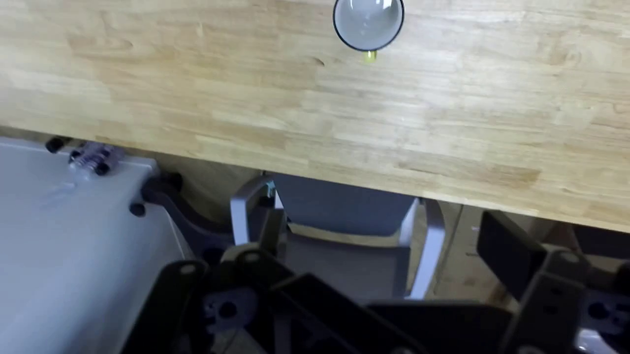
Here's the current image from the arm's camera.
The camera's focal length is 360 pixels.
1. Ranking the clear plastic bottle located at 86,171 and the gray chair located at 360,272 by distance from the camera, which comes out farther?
clear plastic bottle
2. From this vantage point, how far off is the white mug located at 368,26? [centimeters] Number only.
56.5
